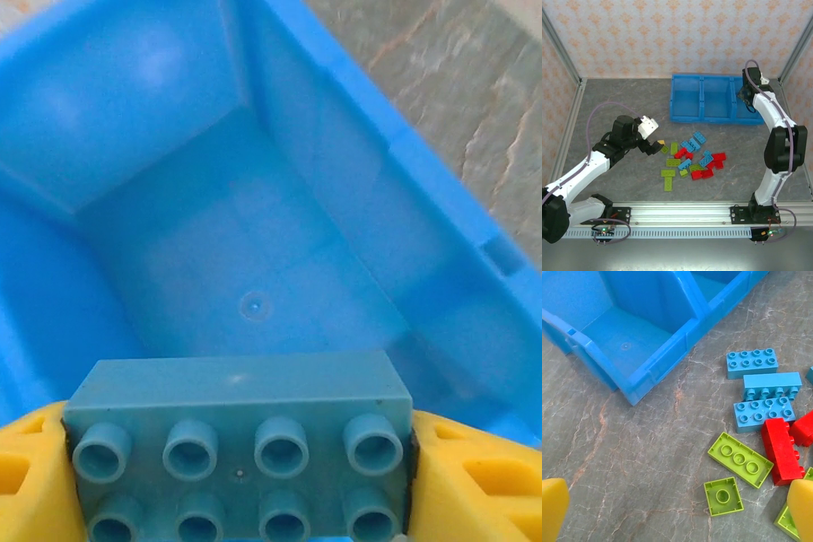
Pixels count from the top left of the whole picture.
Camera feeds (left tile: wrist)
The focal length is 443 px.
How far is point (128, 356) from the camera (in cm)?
21.5
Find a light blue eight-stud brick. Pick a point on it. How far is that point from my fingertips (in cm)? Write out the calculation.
Where the fingertips would meet: at (251, 433), depth ≈ 9.3 cm
Light blue eight-stud brick: at (238, 452), depth ≈ 7.7 cm
Forward = object depth − fingertip depth = 7.7 − 9.3 = -1.6 cm
Right of the fingertips ≈ -0.2 cm
Down from the fingertips ≈ -0.3 cm
Total distance = √(forward² + right² + down²) = √((-1.6)² + (-0.2)² + (-0.3)²) = 1.6 cm
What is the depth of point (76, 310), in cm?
19.1
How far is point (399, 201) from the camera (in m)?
0.155
